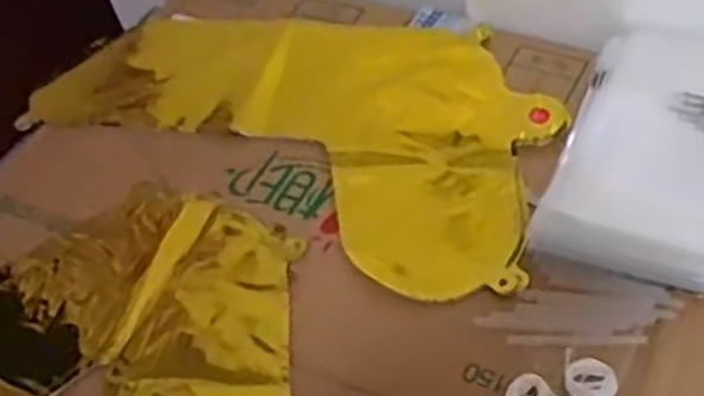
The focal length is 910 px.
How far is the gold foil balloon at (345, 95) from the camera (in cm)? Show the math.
Edges: (63, 73), (528, 282)
Actual span ≈ 36.3 cm
Span in pixels = √((528 - 63)² + (282 - 73)²) = 510 px
Depth = focal length · actual span / span in pixels = 910 · 36.3 / 510 = 64.8 cm
